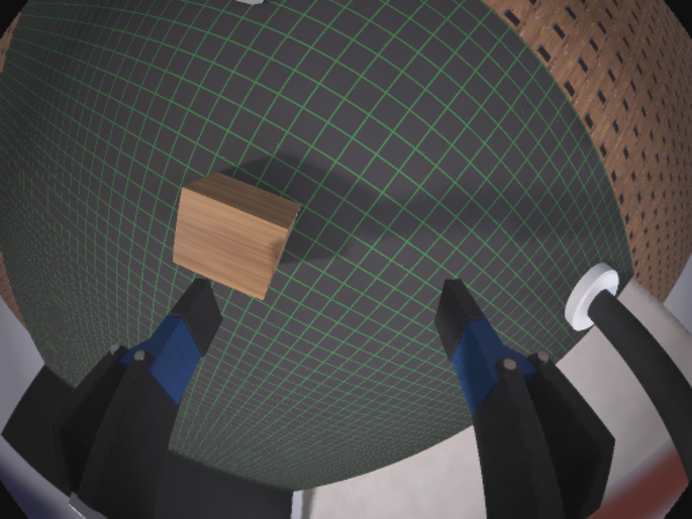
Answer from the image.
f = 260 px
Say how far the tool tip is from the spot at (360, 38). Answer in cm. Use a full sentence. Measured from the fingertips, the spot at (360, 38) is 15.6 centimeters away.
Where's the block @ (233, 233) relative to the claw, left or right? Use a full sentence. In this image, the block @ (233, 233) sits on the gripper's left.
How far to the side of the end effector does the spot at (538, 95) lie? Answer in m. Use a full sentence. For the fingers to line up with the spot at (538, 95), the hand should shift 0.153 meters to the right.
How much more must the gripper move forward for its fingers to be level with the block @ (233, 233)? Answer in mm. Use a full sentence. Along the gripper's pointing direction, the block @ (233, 233) lies ahead of the fingertips by 29 millimeters.
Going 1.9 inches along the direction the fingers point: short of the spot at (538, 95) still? yes
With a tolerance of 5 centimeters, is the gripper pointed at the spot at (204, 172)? no
